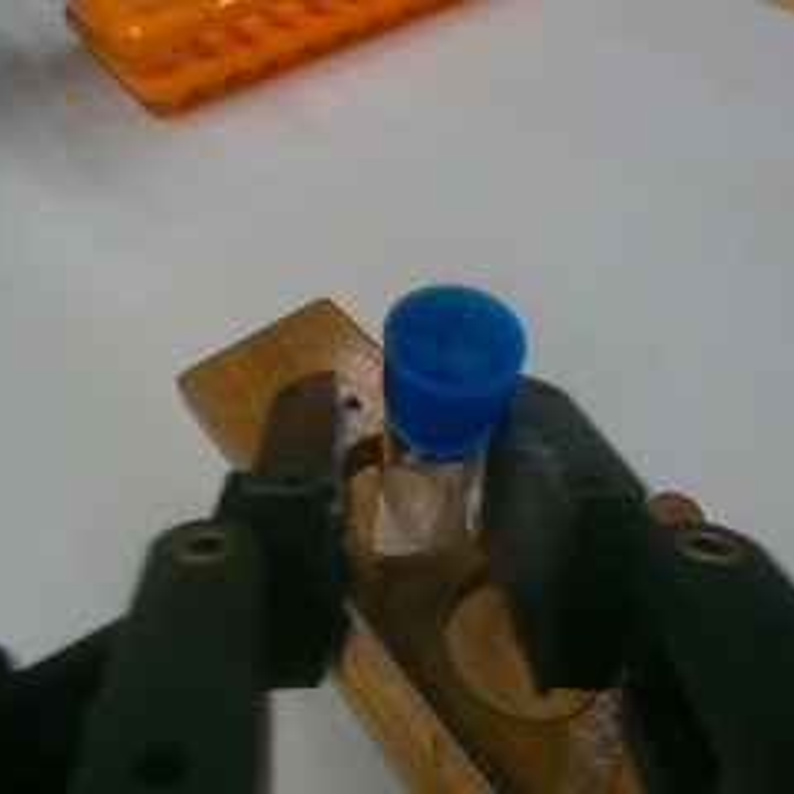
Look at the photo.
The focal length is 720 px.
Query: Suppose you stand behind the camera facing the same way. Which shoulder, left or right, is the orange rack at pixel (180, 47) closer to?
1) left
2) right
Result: 1)
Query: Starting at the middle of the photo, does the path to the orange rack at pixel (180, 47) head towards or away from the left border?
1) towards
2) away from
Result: 1)
